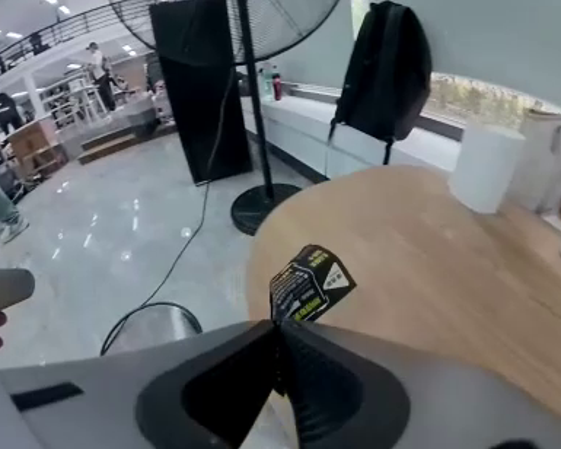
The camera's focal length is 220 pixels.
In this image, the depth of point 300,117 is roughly 1.061 m.
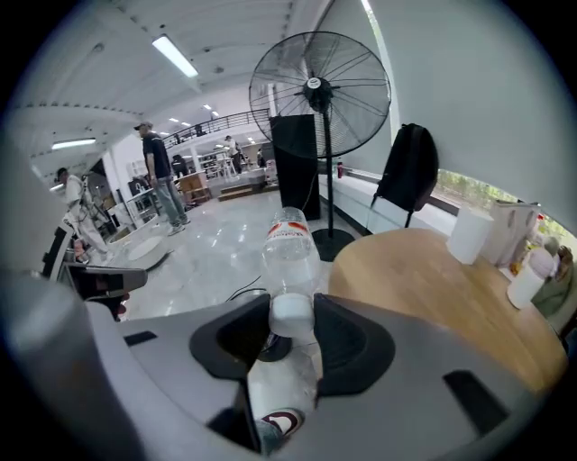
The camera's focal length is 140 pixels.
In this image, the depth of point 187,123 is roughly 4.810 m.
